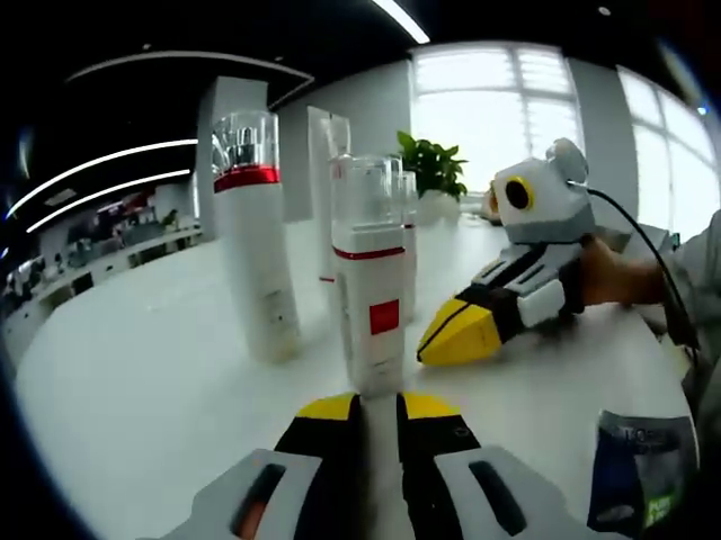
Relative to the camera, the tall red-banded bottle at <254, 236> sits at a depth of 0.127 m.
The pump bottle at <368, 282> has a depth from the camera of 0.096 m.
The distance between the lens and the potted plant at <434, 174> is 0.790 m.
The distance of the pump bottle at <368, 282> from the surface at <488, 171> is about 2.304 m.
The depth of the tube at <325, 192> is 0.188 m.
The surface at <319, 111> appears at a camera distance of 0.162 m.
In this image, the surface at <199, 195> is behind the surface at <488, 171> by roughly 0.368 m.
